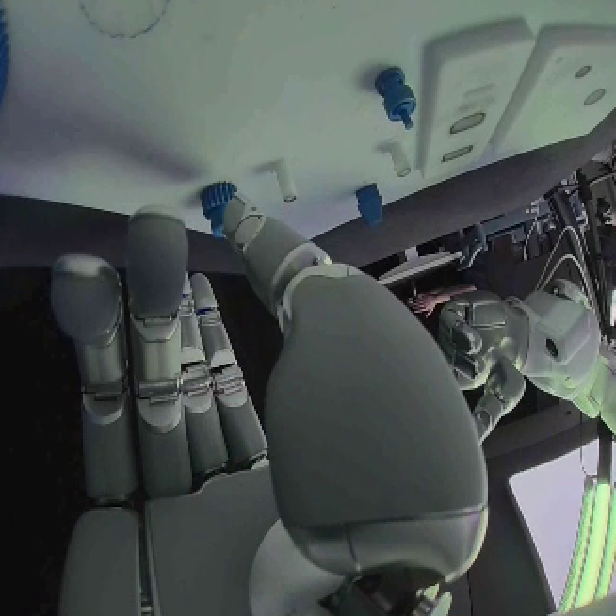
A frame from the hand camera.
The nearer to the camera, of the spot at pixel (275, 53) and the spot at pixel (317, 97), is the spot at pixel (275, 53).
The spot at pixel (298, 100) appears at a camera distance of 3.8 in.
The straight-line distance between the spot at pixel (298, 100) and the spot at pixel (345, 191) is 4.3 in.
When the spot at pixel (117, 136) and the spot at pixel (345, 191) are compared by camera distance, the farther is the spot at pixel (345, 191).
